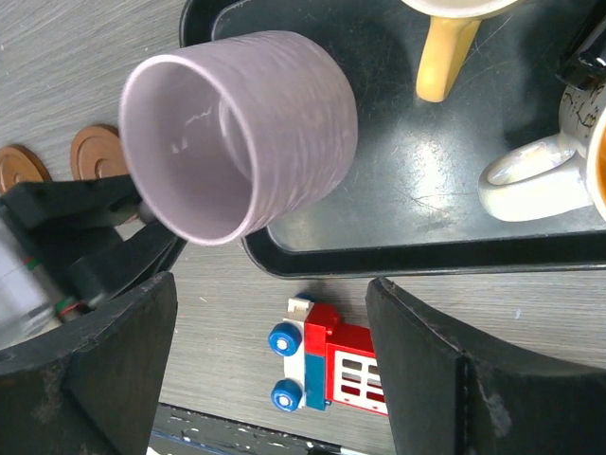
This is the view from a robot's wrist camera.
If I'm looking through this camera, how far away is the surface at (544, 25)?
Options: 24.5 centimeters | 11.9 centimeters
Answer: 24.5 centimeters
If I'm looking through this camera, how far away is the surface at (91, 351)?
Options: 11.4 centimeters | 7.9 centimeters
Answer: 7.9 centimeters
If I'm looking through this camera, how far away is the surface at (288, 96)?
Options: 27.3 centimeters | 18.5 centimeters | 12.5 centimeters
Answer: 18.5 centimeters
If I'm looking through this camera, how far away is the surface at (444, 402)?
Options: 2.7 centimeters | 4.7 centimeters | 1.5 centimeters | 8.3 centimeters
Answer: 8.3 centimeters
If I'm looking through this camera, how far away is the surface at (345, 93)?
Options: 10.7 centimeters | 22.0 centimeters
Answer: 22.0 centimeters
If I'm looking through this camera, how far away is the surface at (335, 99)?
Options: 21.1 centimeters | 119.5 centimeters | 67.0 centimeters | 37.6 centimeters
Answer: 21.1 centimeters
